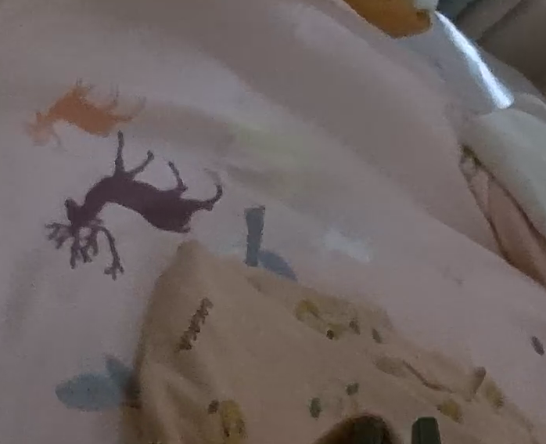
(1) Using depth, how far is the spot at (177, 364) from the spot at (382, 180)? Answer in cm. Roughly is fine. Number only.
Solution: 28
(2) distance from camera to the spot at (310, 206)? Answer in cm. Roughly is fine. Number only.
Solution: 36
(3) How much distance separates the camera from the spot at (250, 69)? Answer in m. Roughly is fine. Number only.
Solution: 0.43
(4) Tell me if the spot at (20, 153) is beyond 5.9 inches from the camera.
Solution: Yes.
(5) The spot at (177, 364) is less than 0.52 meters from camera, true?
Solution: Yes.
